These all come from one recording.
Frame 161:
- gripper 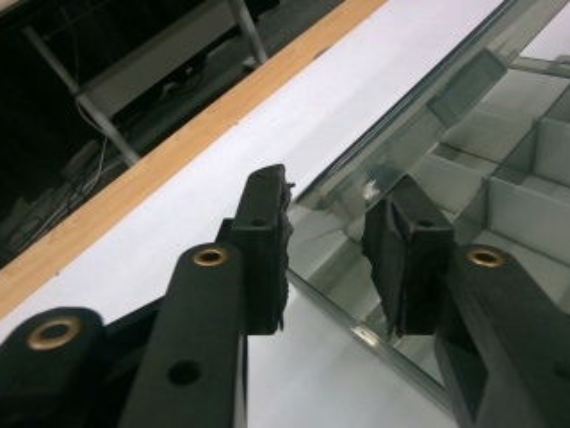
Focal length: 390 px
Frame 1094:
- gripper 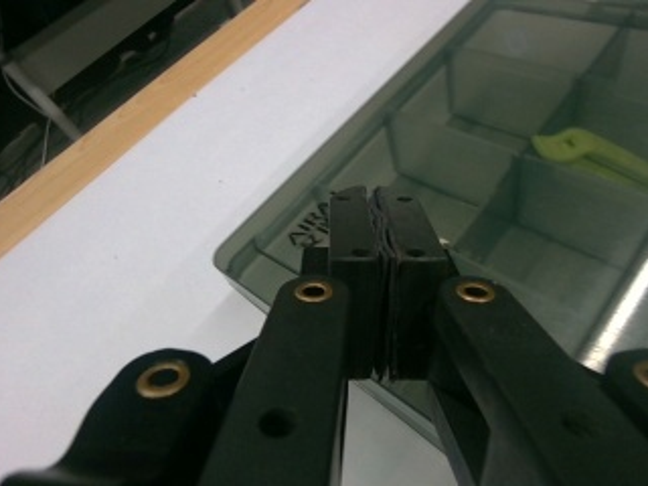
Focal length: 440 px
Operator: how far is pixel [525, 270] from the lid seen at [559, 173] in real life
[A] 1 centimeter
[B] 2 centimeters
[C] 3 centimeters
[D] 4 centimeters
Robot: D
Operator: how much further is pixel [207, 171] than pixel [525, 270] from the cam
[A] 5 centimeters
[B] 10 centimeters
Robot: B
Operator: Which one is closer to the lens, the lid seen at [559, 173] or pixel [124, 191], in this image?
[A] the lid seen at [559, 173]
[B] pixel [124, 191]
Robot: A
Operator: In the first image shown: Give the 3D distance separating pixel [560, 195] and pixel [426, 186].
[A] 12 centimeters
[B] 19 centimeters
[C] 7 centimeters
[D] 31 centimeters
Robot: C
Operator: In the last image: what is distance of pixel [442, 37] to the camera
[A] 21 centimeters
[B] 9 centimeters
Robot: A
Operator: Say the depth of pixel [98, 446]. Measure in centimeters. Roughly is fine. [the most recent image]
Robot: 5 centimeters
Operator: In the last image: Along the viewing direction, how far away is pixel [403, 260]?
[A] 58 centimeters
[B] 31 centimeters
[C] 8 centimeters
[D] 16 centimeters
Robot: C
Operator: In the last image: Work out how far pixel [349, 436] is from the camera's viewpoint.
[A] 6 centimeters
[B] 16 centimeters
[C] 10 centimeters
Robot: B
